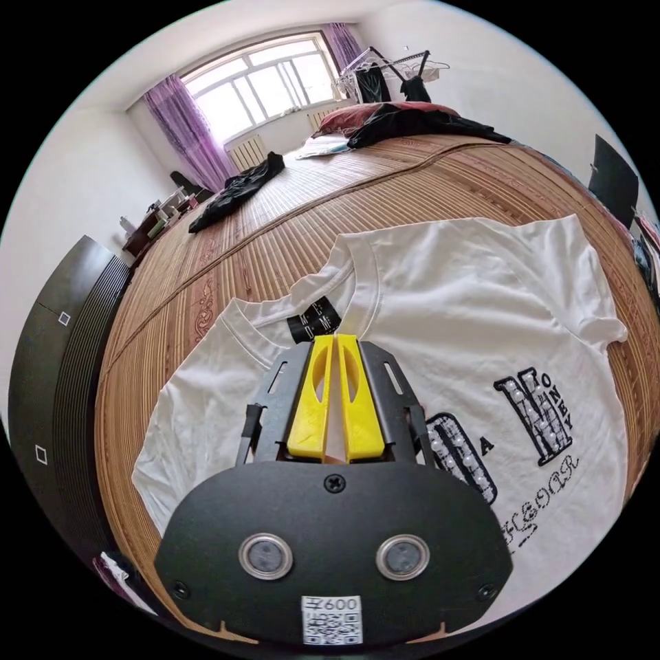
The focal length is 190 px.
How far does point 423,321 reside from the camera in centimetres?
28.2

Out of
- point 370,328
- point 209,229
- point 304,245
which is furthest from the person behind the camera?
point 209,229

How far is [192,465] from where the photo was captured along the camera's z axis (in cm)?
27.6

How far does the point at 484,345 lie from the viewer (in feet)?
0.790

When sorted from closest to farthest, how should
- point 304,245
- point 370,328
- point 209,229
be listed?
point 370,328, point 304,245, point 209,229

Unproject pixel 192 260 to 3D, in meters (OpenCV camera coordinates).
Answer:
(-0.609, -0.328, 0.666)

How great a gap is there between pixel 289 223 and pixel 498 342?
603 mm

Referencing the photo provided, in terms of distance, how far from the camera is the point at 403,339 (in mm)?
282

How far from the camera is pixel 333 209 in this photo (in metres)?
0.494

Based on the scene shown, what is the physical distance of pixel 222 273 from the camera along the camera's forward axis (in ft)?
1.692

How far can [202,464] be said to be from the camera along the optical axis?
0.903ft

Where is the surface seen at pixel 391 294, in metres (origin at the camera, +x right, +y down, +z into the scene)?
(0.097, -0.072, 0.314)

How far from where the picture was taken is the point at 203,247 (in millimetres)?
692

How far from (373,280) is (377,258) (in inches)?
2.05

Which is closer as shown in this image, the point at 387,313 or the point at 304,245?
the point at 387,313

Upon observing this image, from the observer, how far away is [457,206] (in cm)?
37.5

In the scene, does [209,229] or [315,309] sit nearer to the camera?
[315,309]

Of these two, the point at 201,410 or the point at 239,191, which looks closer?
the point at 201,410

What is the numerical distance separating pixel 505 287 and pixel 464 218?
0.676ft

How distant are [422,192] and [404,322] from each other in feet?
1.447

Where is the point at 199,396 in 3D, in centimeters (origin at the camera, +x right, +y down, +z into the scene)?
(-28.0, 12.2, 33.5)

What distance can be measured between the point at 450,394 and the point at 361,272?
0.830ft

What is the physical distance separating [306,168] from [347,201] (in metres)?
0.628
